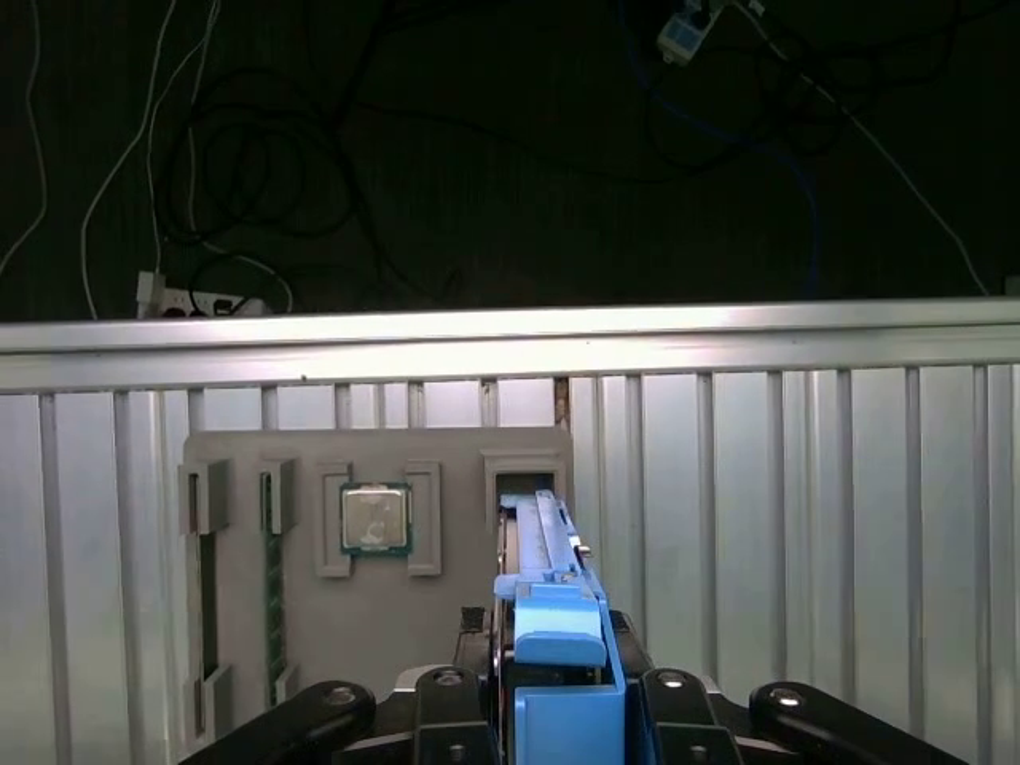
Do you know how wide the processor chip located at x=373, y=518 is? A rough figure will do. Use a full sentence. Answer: The true width of the processor chip located at x=373, y=518 is 4 centimetres.
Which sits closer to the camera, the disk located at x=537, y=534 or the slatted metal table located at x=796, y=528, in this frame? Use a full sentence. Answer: Between the disk located at x=537, y=534 and the slatted metal table located at x=796, y=528, the lens is nearest to the disk.
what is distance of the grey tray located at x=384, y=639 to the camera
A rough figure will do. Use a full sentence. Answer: Looking through the camera, the grey tray located at x=384, y=639 is about 34 centimetres away.
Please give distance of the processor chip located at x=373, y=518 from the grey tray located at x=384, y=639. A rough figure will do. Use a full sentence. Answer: The distance separating the processor chip located at x=373, y=518 and the grey tray located at x=384, y=639 is roughly 7 centimetres.
